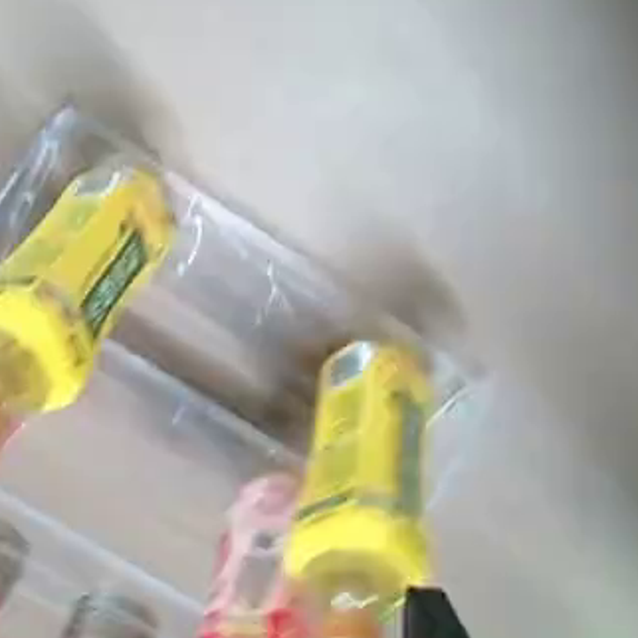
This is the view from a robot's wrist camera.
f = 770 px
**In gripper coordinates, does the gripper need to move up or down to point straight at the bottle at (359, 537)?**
down

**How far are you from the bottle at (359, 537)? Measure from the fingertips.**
0.214 metres

